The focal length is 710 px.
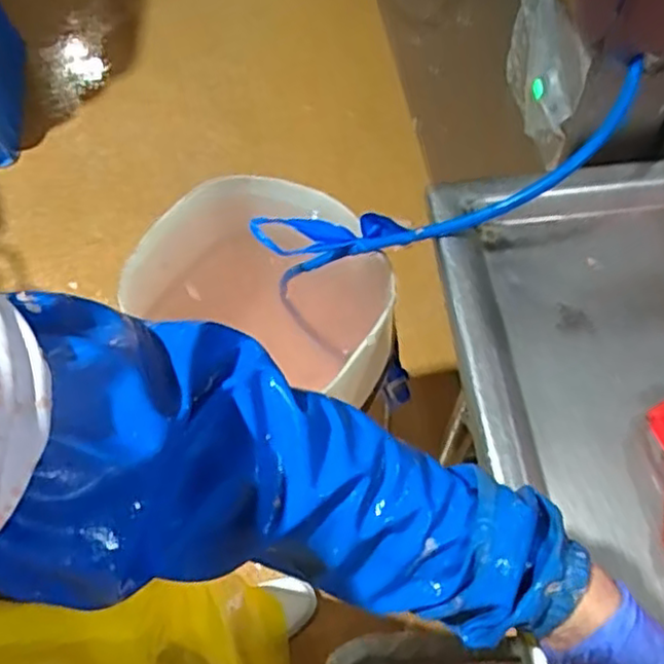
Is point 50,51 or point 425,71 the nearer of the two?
point 425,71

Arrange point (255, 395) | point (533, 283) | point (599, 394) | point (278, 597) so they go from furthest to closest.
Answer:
point (278, 597)
point (533, 283)
point (599, 394)
point (255, 395)

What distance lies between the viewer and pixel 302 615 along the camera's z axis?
1303mm

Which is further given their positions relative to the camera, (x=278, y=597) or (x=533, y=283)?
(x=278, y=597)

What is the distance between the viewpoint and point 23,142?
76.27 inches

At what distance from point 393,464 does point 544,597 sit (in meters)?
0.11

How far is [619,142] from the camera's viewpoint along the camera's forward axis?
741 mm

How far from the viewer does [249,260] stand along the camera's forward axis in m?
0.92

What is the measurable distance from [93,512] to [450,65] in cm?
115.8

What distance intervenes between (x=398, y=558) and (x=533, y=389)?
12.48 inches

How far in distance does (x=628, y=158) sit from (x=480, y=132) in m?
0.48

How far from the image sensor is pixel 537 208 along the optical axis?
2.416 ft

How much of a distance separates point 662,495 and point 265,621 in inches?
31.93

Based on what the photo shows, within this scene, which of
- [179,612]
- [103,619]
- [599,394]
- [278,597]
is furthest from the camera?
[278,597]

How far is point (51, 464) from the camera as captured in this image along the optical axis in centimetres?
25.3

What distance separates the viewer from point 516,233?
73.2 centimetres

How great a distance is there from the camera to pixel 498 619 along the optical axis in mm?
374

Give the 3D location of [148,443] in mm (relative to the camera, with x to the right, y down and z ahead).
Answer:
(-71, 43, 275)

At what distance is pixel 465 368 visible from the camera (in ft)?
2.04

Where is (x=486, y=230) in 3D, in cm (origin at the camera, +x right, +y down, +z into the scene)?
(15.8, -10.3, 72.5)

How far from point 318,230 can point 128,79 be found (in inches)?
57.33

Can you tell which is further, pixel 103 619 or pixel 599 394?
pixel 599 394

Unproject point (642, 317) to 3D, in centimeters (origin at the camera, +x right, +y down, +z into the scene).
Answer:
(30.4, -1.5, 69.4)
